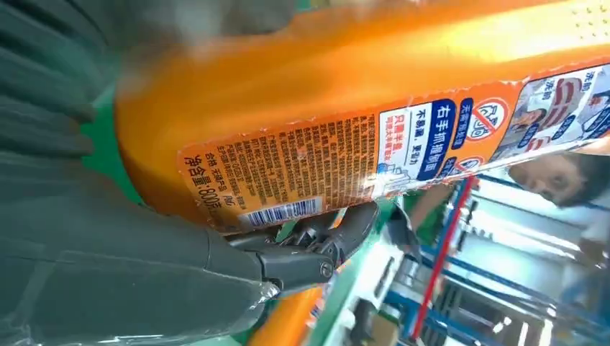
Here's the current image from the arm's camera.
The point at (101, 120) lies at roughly 219 mm from the camera.
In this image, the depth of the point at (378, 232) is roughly 913 mm.
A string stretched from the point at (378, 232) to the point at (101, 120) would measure 809 mm.
